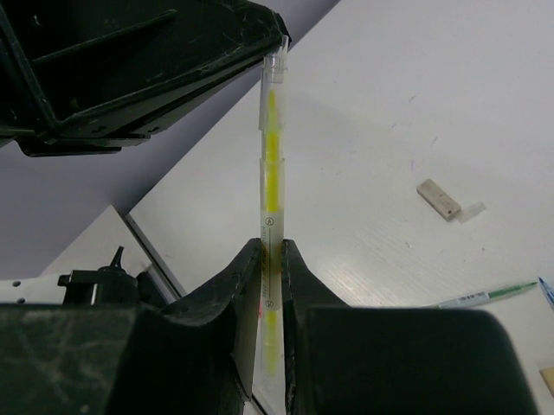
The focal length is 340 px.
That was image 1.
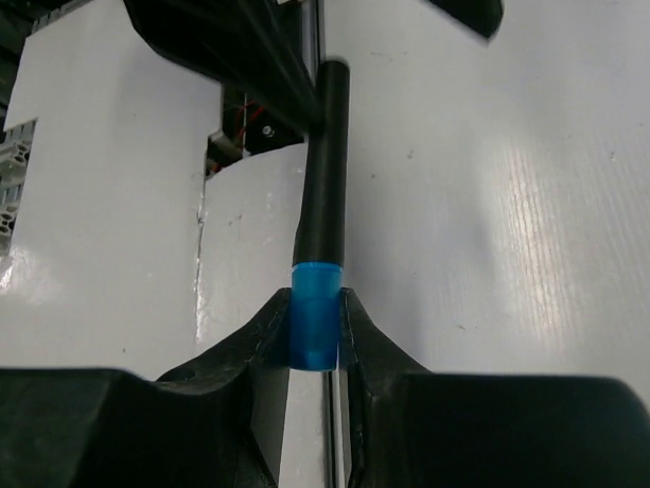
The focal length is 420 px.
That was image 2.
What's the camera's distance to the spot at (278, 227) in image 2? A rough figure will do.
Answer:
around 422 millimetres
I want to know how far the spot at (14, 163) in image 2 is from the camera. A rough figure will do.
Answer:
around 677 millimetres
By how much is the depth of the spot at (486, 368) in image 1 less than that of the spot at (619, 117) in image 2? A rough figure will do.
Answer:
289 millimetres
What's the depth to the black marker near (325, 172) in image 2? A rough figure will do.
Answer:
around 145 millimetres
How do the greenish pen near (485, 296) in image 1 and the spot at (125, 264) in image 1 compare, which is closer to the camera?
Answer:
the greenish pen near (485, 296) in image 1
